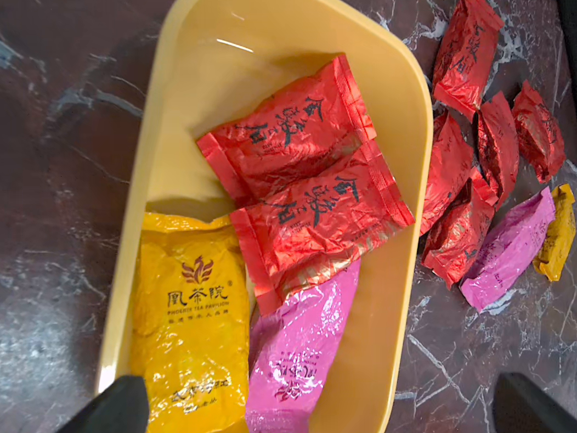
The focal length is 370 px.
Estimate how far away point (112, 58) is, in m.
0.183
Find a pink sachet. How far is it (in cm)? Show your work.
Pixel: (512, 245)
Edges: (466, 299), (551, 198)
Apparent size = √((551 - 466)² + (299 - 198)²) = 132 px
True size ≈ 13.8 cm
Depth = focal length × true size / apparent size = 370 × 13.8 / 132 = 38.7 cm
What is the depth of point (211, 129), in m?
0.211
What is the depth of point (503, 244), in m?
0.372
